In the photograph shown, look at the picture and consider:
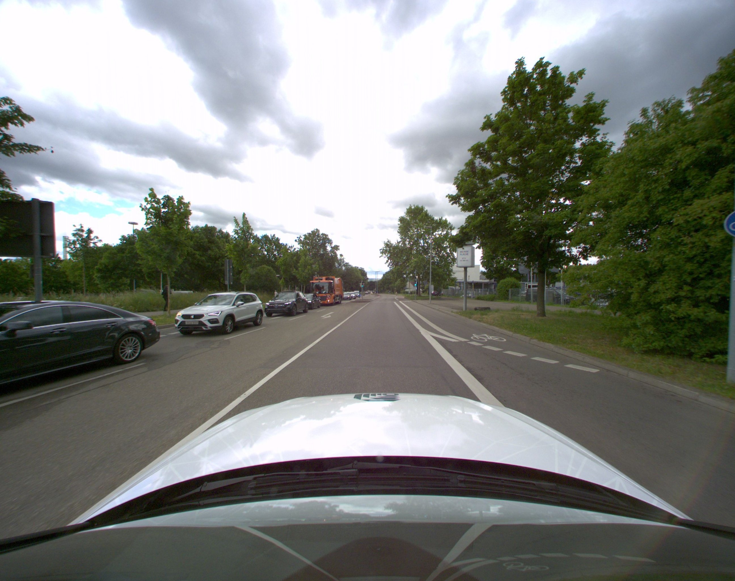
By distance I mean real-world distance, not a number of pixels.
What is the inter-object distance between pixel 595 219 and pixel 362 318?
1055 cm

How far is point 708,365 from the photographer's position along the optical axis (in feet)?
15.5

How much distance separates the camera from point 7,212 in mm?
8609

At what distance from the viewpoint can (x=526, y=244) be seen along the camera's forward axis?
41.4 feet

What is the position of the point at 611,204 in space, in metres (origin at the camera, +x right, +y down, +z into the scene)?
(6.56, -2.29, 7.56)

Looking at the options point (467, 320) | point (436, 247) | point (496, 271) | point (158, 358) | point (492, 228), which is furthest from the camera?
point (436, 247)

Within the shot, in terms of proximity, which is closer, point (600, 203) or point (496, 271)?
point (600, 203)

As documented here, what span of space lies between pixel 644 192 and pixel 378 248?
45.1m

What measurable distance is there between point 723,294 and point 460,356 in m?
4.60

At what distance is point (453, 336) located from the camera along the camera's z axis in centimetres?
897

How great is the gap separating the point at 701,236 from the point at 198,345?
11.3 meters

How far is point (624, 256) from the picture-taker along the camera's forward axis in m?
5.76

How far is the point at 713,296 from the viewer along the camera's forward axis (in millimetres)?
5623

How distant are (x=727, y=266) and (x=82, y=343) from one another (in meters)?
11.7

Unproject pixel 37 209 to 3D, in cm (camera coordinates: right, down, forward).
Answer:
(-1050, -244, 860)

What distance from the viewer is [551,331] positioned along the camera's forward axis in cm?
824

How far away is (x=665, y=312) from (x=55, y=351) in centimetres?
1125

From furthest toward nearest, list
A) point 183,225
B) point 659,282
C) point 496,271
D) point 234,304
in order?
point 496,271 > point 183,225 > point 234,304 > point 659,282

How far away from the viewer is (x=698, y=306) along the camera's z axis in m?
5.40

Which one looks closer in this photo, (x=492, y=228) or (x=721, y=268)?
(x=721, y=268)

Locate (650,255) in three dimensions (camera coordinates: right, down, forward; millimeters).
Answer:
(5516, -653, 5457)

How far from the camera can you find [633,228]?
635 centimetres

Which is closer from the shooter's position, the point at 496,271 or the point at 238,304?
the point at 238,304
